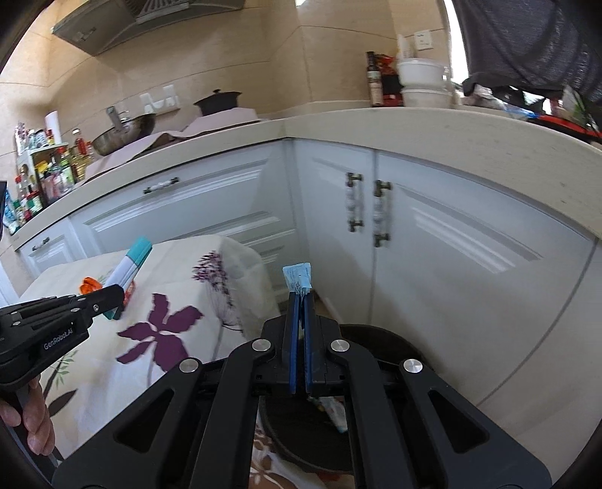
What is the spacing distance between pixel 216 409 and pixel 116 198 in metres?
0.748

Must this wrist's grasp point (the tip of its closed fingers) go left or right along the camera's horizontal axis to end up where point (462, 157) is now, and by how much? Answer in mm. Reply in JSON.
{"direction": "right", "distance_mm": 153}

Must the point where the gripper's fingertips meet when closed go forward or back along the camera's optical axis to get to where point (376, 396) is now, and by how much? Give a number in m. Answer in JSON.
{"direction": "back", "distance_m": 0.076}

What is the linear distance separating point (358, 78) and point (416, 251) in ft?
2.411

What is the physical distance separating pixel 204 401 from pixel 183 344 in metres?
0.174

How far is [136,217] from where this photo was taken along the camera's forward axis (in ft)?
1.924

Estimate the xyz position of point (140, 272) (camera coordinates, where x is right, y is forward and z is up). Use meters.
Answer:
(-0.276, 0.324, -0.051)

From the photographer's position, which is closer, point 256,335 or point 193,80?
point 256,335

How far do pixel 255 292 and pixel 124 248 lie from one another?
512mm

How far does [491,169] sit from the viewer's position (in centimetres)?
14.6

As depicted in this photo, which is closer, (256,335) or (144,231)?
(256,335)

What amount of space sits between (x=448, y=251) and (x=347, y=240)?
294mm

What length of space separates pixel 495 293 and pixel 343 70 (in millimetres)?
835

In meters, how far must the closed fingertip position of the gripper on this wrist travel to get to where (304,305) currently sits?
0.017

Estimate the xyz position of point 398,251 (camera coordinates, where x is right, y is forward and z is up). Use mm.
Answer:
(163, 370, -15)

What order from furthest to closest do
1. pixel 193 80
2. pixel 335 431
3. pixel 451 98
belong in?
pixel 193 80 > pixel 451 98 > pixel 335 431

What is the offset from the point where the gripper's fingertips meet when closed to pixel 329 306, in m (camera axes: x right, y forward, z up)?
(0.100, 0.706, -0.201)

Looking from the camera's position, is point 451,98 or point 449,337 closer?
point 449,337

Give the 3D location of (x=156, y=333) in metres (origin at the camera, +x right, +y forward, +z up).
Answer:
(-0.162, 0.207, -0.101)

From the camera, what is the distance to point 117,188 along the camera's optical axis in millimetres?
520

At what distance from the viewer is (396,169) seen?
12.23 inches

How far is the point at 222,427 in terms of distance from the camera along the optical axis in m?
0.042

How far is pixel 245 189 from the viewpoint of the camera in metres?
0.693

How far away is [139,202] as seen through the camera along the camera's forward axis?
0.573 m

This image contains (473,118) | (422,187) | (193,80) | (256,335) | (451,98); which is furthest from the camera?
(193,80)

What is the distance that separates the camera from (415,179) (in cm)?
28.3

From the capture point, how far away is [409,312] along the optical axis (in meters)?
0.377
